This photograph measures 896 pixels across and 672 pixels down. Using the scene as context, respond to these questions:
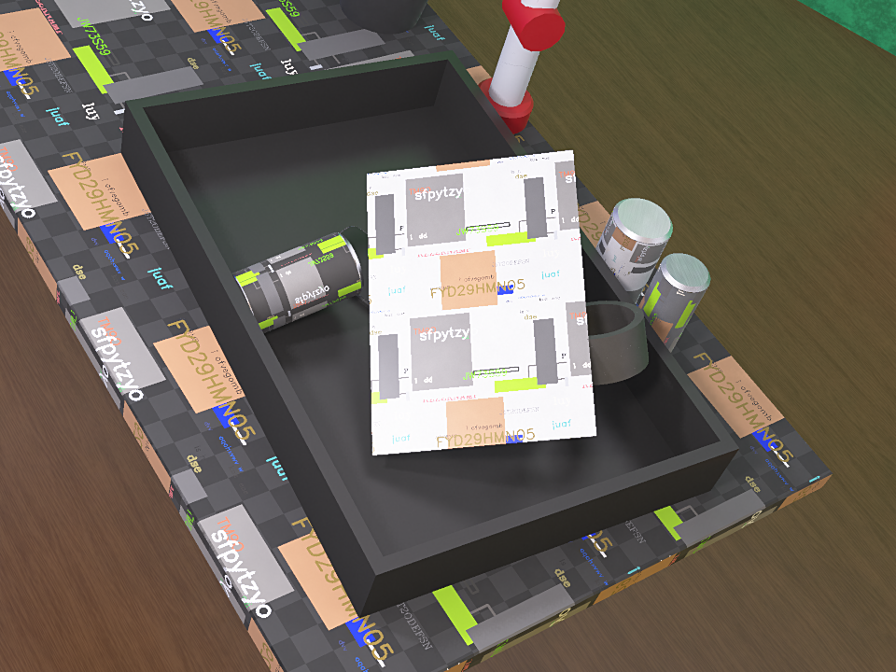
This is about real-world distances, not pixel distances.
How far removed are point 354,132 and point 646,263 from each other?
38.6cm

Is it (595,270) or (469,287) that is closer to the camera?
(469,287)

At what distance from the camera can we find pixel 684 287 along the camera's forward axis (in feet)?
4.568

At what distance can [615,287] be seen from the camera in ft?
4.766

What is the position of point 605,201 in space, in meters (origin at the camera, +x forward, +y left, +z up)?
(3.071, -0.346, 0.297)

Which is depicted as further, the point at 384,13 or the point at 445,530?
the point at 384,13

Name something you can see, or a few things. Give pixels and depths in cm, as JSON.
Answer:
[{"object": "can", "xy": [674, 296], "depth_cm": 140.1}]

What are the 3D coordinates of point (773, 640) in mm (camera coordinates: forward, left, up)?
(2435, -568, -532)

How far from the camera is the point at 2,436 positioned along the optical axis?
7.645 feet

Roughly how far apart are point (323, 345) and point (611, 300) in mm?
304

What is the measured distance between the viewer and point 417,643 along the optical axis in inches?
47.95

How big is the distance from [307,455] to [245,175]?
1.376 feet

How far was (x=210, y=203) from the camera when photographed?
4.895 ft

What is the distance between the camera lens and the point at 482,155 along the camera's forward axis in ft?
5.290

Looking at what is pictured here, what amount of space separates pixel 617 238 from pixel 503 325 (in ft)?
0.640

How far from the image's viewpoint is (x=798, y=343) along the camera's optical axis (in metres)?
2.927

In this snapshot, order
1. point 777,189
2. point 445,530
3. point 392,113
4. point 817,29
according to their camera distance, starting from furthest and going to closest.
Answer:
point 817,29 > point 777,189 > point 392,113 > point 445,530

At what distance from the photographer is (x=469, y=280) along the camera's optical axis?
1.357 m
